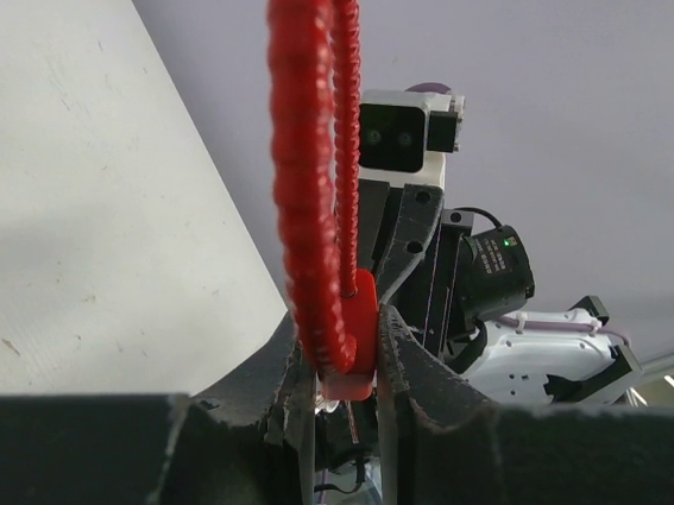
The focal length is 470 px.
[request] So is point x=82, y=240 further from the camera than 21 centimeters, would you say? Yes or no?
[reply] yes
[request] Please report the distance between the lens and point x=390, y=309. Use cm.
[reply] 13.6 centimeters
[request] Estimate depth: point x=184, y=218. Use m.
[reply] 0.594 meters
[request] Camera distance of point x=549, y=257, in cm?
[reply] 76.9 centimeters
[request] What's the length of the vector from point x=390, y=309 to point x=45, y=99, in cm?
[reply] 44.6 centimeters
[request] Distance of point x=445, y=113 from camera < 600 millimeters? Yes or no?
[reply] yes
